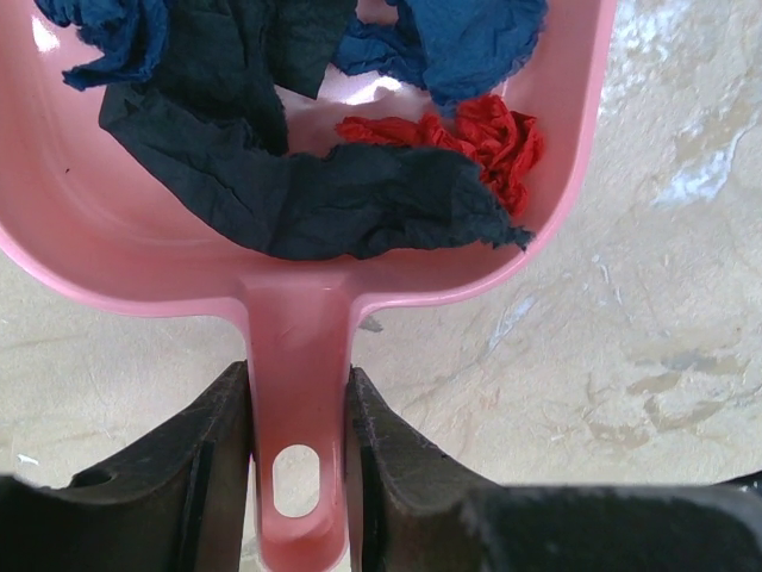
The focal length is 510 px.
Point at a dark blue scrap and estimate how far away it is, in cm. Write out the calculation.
Pixel: (456, 47)
Edges: (335, 57), (529, 57)
Size in pixels = 529 - 335 = 194 px
Physical size ~ 4.4 cm
Depth = focal length * physical size / size in pixels = 510 * 4.4 / 194 = 11.6 cm
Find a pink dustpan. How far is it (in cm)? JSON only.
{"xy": [81, 217], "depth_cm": 13.3}
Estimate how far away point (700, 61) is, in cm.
13.8
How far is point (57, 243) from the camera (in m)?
0.120
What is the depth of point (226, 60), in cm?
11.1
